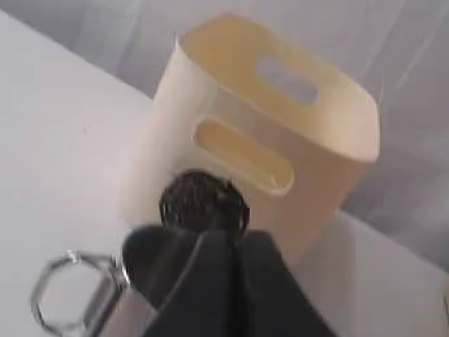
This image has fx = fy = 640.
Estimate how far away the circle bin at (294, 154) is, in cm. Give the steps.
Real span ≈ 16.4 cm
Edge pixels: (152, 108), (356, 181)
Apparent span = √((356 − 152)² + (181 − 108)²) = 217 px
Distance = focal length × real span / apparent span = 640 × 16.4 / 217 = 48.4 cm
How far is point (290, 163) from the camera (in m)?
0.46
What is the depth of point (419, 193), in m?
0.79
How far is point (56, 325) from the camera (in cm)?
38.8
